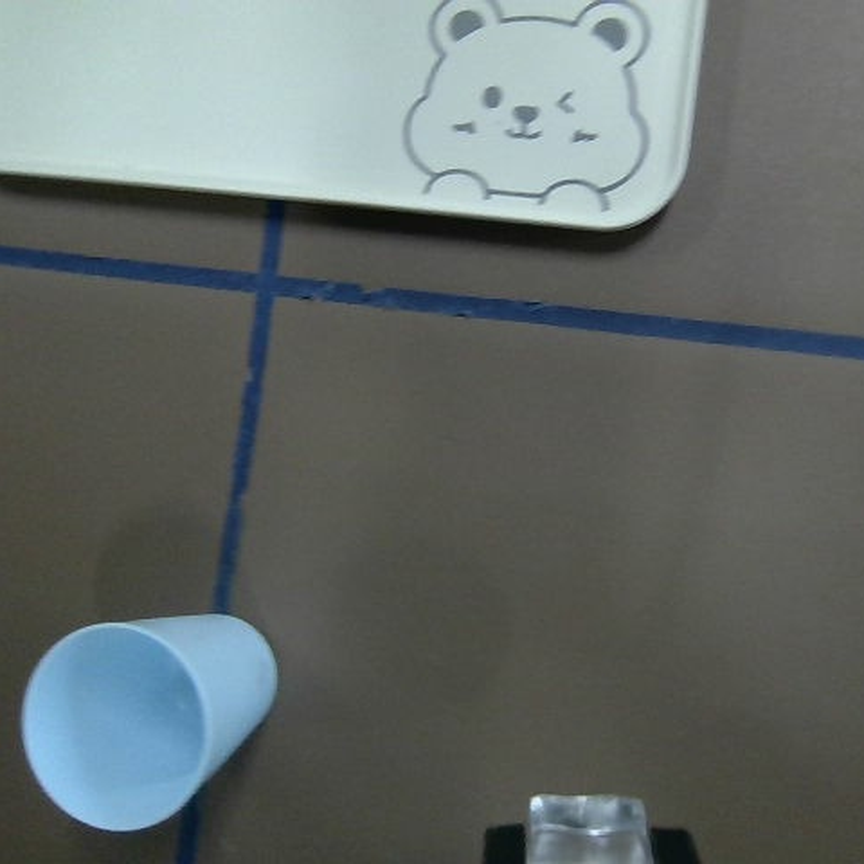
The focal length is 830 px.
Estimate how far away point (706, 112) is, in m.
0.371
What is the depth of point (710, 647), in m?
0.359
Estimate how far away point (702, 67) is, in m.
0.372
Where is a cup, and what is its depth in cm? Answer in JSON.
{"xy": [137, 706], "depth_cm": 37.3}
